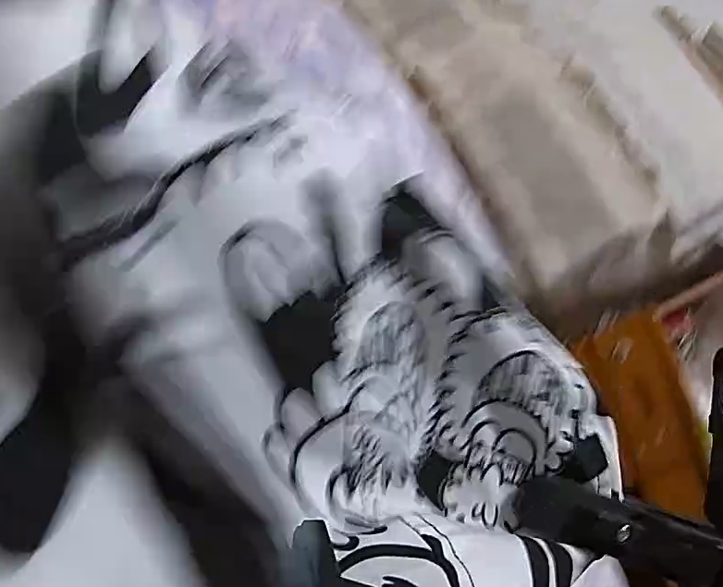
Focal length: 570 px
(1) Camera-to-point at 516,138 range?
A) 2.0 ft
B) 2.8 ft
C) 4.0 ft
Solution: C) 4.0 ft
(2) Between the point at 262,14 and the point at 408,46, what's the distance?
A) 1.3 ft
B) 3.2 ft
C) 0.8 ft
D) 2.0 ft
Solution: B) 3.2 ft
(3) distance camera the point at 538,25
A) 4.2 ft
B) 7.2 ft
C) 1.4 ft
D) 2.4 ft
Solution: A) 4.2 ft
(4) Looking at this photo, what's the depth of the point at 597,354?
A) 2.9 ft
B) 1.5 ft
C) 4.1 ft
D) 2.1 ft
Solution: C) 4.1 ft
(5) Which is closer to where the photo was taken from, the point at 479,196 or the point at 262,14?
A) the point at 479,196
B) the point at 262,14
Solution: B) the point at 262,14
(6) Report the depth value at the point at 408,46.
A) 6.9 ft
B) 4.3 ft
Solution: B) 4.3 ft
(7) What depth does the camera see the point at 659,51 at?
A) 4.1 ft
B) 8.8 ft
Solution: A) 4.1 ft
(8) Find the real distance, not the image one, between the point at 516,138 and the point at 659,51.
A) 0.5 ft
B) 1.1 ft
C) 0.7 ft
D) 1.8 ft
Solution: D) 1.8 ft
